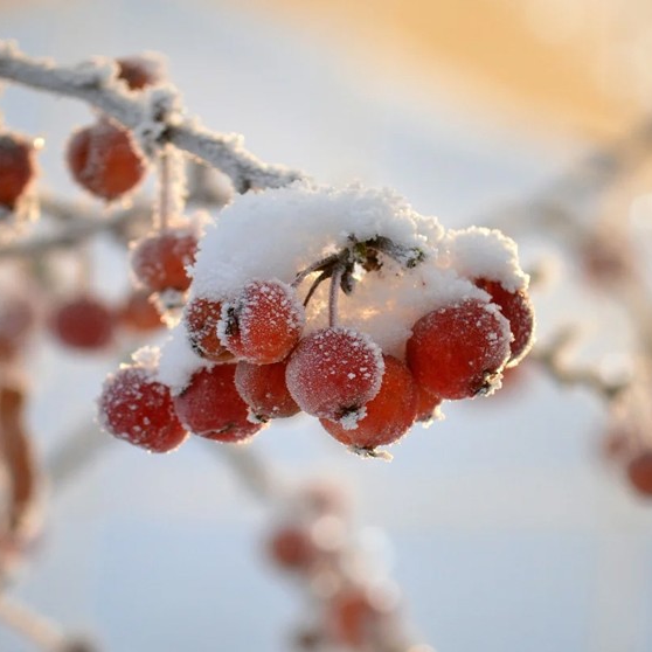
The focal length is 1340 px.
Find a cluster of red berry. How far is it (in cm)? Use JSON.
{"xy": [306, 355], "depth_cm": 13.7}
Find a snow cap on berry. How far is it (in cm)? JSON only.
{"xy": [302, 231], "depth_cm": 14.0}
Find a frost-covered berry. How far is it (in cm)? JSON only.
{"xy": [459, 349], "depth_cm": 13.8}
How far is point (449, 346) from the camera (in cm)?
13.8
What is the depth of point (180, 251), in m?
0.16
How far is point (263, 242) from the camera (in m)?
0.14
